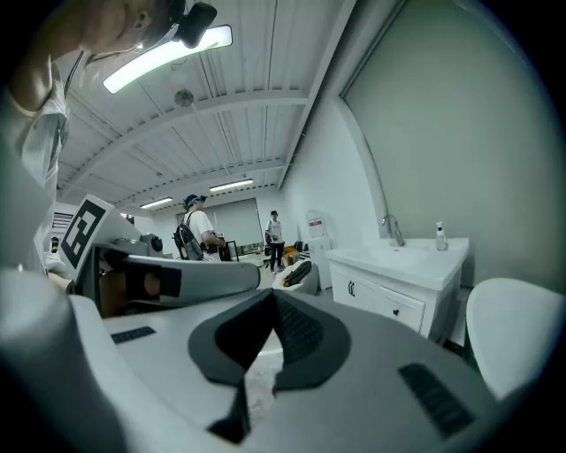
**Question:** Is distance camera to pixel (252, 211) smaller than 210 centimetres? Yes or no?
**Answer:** no

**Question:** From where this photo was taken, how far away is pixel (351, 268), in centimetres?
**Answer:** 88.3

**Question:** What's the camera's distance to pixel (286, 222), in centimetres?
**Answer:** 425.4

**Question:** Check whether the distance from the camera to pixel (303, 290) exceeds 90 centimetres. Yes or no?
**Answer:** yes

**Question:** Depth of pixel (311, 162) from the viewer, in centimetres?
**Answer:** 218.7

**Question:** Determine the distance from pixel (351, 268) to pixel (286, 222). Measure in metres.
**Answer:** 3.409

